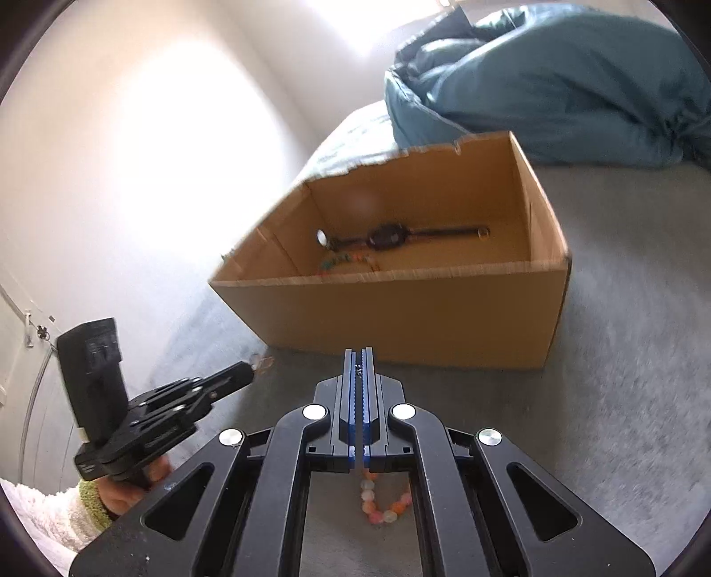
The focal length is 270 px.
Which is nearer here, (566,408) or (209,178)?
(566,408)

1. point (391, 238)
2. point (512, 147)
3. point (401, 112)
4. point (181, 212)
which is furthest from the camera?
point (181, 212)

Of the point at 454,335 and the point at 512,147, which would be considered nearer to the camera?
the point at 454,335

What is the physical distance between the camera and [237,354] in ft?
1.088

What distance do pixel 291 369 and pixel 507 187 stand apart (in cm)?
32.3

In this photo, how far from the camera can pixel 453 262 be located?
29.0cm

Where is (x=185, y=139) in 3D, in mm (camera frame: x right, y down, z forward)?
(-971, -844, 1091)

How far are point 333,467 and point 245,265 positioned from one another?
265mm

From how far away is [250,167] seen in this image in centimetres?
147.4

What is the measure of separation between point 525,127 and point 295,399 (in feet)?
1.646

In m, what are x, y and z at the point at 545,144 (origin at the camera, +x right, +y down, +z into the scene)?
(0.300, -0.242, 0.320)

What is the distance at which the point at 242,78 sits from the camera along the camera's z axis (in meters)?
1.331

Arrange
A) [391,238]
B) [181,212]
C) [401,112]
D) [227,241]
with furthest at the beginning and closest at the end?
[227,241] > [181,212] > [401,112] > [391,238]

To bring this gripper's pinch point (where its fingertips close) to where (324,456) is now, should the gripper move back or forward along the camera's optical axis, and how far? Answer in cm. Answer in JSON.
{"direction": "back", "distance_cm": 6.6}

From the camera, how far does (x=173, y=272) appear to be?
108.7cm

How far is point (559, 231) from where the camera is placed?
0.365ft

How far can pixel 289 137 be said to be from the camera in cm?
172.8

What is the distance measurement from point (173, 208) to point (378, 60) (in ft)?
5.084

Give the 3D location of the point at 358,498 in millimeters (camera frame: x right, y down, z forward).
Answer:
(-3, 152, 159)

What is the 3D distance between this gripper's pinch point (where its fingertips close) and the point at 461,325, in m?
0.070

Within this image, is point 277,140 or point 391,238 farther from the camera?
point 277,140

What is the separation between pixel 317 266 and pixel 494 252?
243 mm

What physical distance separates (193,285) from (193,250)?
0.595 feet

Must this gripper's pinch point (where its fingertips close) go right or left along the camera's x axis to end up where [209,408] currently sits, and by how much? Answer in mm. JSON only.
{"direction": "left", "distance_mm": 111}

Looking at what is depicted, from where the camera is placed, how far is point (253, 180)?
1495 mm

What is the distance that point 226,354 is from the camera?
1.117 feet

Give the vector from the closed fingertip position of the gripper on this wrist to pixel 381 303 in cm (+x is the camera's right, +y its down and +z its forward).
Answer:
(1.1, -3.0, 4.0)
